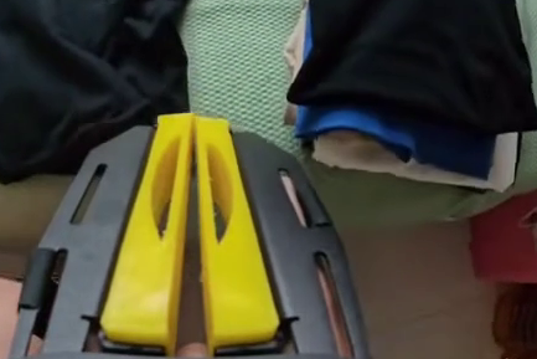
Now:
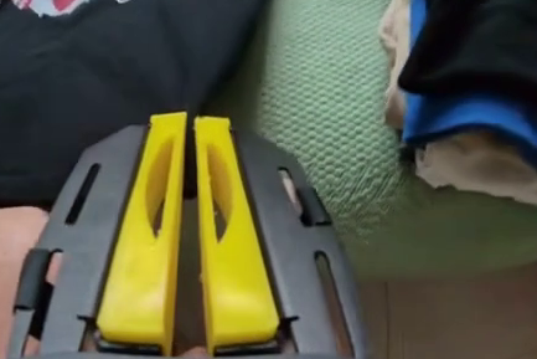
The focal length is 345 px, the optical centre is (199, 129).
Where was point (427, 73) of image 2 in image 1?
[306, 92]
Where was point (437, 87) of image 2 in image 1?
[315, 101]
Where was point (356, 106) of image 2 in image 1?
[268, 108]
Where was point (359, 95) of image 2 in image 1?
[270, 99]
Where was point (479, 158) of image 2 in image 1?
[355, 146]
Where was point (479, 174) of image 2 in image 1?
[358, 157]
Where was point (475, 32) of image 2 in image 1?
[343, 62]
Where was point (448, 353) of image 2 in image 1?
[379, 308]
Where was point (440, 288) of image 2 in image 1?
[366, 252]
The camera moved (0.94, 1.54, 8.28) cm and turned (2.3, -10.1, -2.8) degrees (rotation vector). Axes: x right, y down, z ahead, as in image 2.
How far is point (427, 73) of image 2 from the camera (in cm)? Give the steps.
Match in image 1: (306, 92)
Lens distortion: too large to triangulate
Depth by eye: about 15.6 cm
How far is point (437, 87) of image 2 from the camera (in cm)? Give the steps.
Match in image 1: (315, 101)
Lens distortion: too large to triangulate
Depth by eye: about 15.3 cm
